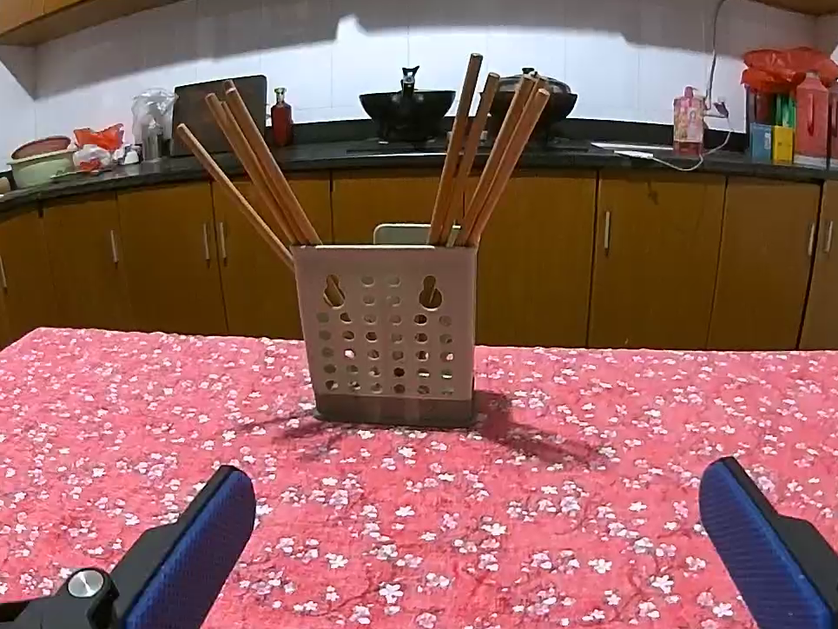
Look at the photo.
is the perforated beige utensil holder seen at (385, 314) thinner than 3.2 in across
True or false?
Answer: false
